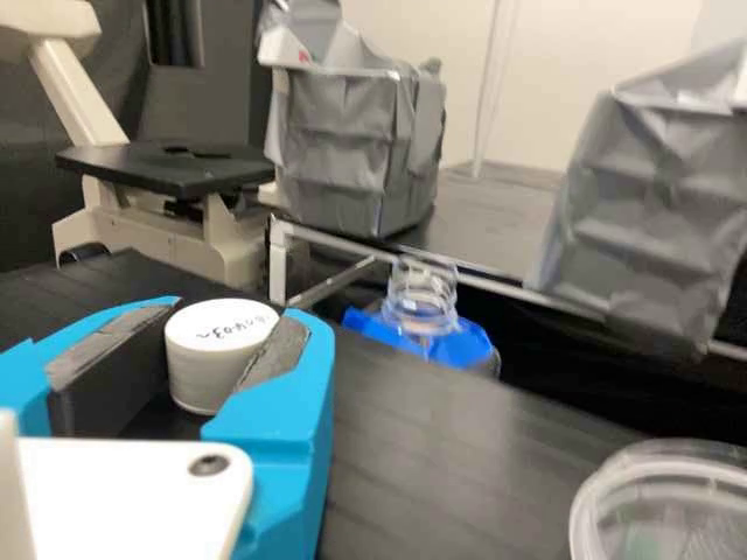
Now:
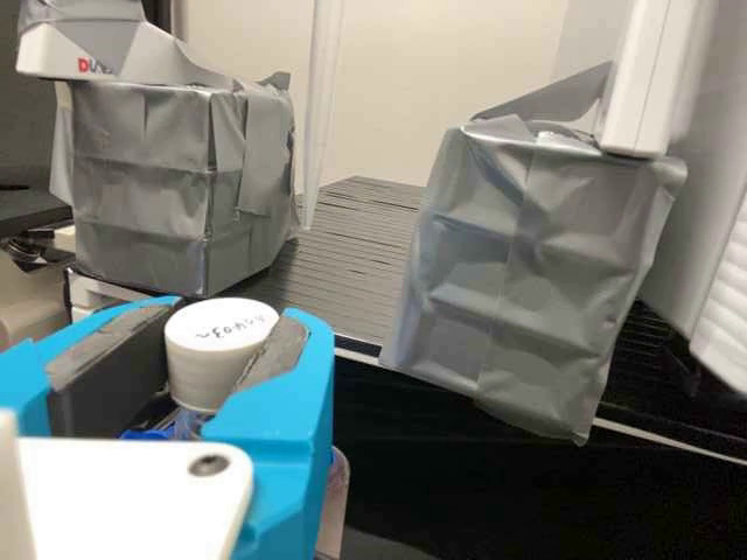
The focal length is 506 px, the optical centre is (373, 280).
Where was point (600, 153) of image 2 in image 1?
[731, 112]
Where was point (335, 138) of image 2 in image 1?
[458, 122]
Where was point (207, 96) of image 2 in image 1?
[396, 78]
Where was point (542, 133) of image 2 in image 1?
[681, 95]
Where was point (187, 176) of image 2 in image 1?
[373, 141]
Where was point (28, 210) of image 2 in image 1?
[241, 172]
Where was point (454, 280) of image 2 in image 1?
[596, 216]
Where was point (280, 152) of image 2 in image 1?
[436, 125]
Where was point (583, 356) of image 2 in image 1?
[706, 279]
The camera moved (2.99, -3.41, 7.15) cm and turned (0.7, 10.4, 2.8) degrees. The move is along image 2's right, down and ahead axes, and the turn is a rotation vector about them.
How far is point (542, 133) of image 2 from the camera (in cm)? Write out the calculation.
Same point in image 1: (681, 95)
Lens distortion: small
With the camera's turn undone = (681, 95) rotated by (-0.7, -10.4, -2.8) degrees = (557, 106)
Parallax in y = 106 - 133 = -27 px
Pixels from centre = 106 - 280 = -174 px
Depth = (focal length * move down - pixels from centre * move ahead) / parallax = (506 * (-3.41) - (-174) * 7.15) / (-27) = (-1725.46 - (-1244.1)) / (-27) = -481.36 / (-27) = 17.8 cm
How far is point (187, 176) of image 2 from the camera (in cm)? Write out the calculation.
Same point in image 1: (373, 141)
Lens distortion: small
With the camera's turn undone = (373, 141) rotated by (-0.7, -10.4, -2.8) degrees = (274, 148)
Parallax in x = 274 - 187 = 87 px
Pixels from centre = 274 - 373 = -99 px
Depth = (focal length * move right - pixels from centre * move ahead) / parallax = (506 * 2.99 - (-99) * 7.15) / 87 = (1512.94 - (-707.85)) / 87 = 2220.79 / 87 = 25.5 cm
